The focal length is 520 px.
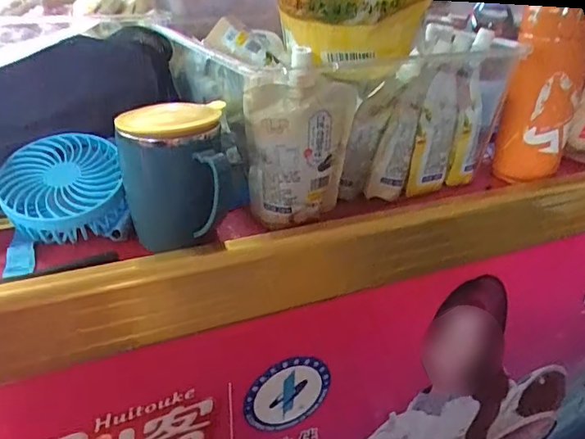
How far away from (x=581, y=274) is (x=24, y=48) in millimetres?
672

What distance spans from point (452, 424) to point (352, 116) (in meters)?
0.43

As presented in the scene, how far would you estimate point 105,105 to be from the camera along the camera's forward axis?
0.45m

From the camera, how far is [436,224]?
0.46m

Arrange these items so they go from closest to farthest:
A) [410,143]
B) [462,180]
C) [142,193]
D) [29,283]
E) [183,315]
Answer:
[29,283] → [183,315] → [142,193] → [410,143] → [462,180]

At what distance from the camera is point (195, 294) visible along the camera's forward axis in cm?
37.7

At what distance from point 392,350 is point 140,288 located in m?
0.28

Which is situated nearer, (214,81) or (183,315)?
(183,315)

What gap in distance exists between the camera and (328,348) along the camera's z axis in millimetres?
487

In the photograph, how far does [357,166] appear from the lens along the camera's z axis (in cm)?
47.6

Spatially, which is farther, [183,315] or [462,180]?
[462,180]

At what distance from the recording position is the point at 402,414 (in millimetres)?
589

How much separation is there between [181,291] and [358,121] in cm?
20.8

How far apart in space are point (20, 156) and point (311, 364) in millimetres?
314

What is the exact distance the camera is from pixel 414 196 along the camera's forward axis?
51.0 centimetres

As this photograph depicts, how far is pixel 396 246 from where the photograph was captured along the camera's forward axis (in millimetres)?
453

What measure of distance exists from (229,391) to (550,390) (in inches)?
19.31

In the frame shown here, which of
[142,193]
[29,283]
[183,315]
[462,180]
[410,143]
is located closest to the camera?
[29,283]

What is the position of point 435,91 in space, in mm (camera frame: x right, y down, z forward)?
(128, -115, 462)

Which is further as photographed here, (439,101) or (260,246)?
(439,101)

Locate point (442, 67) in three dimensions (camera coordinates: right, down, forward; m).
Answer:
(0.136, -0.137, 0.466)

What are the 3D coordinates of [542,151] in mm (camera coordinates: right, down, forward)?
(258, -70, 532)

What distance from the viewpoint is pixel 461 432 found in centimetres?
66.6
